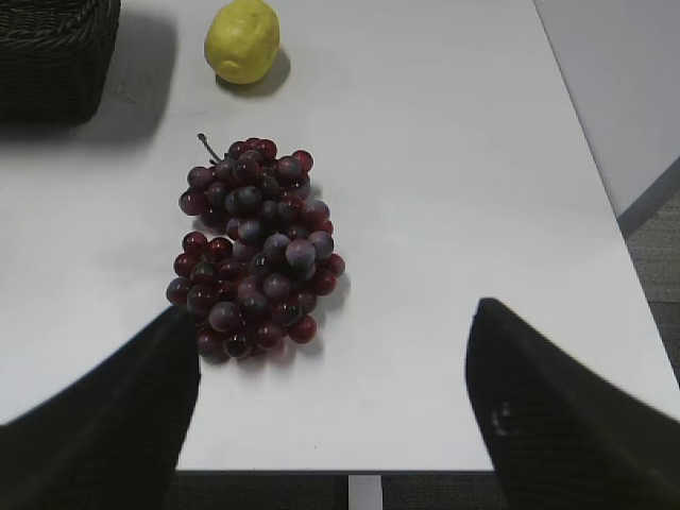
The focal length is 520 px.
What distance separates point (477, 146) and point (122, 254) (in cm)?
34.3

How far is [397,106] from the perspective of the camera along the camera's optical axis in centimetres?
55.7

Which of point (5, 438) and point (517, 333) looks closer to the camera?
point (5, 438)

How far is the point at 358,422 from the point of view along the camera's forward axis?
13.50 inches

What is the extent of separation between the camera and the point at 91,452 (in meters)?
0.07

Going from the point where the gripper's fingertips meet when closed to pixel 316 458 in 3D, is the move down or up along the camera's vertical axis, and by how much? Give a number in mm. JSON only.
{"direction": "down", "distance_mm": 114}

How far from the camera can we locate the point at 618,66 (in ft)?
1.62

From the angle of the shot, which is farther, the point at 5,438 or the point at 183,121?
the point at 183,121

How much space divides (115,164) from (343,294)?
253 millimetres

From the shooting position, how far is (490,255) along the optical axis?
17.15 inches

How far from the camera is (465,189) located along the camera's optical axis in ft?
1.58

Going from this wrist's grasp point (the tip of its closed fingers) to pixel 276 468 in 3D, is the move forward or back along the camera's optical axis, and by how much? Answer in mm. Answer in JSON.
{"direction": "forward", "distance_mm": 202}

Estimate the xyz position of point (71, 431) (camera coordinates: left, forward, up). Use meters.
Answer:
(0.037, 0.072, -0.027)

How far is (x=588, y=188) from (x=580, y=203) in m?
0.02

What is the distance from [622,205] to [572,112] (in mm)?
140

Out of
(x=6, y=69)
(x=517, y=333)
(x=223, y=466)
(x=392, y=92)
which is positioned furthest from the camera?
(x=392, y=92)

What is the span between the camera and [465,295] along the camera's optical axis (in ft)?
1.34

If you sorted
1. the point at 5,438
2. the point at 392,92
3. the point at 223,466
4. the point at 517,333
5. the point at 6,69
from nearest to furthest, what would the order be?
the point at 5,438 < the point at 517,333 < the point at 223,466 < the point at 6,69 < the point at 392,92

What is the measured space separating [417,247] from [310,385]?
149 mm

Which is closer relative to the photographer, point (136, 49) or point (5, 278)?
point (5, 278)

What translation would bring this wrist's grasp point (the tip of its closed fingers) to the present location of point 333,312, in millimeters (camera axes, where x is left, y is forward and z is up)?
(6, 274, -33)

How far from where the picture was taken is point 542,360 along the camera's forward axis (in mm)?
90

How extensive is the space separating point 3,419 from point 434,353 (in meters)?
0.29

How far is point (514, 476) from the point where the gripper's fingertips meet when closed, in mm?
45

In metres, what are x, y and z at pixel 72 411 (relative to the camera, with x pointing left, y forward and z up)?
(0.039, 0.077, -0.026)

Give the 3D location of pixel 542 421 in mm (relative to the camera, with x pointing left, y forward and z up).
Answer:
(-32, 84, -30)

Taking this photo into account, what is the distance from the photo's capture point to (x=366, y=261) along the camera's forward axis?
426mm
